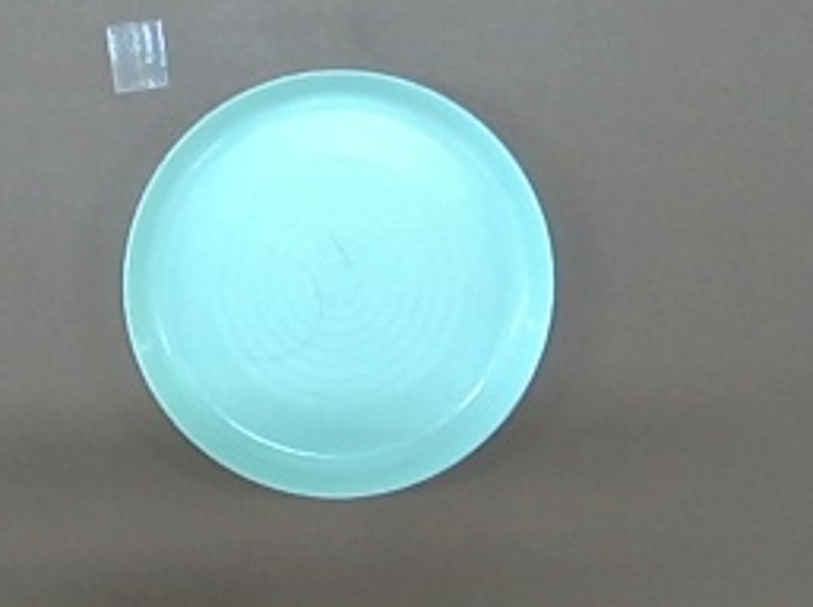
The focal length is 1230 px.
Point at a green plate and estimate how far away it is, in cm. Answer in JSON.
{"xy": [340, 257], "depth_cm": 54.0}
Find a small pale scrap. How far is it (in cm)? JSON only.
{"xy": [134, 39], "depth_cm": 53.5}
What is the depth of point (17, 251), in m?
0.54
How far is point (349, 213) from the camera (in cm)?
53.8
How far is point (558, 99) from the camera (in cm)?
53.7
